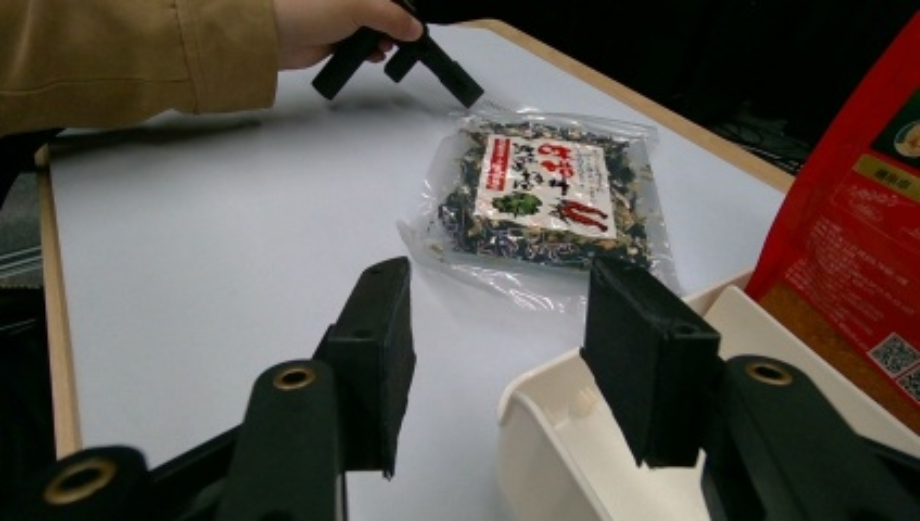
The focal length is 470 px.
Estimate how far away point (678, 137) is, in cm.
45.4
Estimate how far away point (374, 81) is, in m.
0.501
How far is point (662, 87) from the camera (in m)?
1.562
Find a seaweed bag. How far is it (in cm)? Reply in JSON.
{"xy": [541, 194], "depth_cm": 34.9}
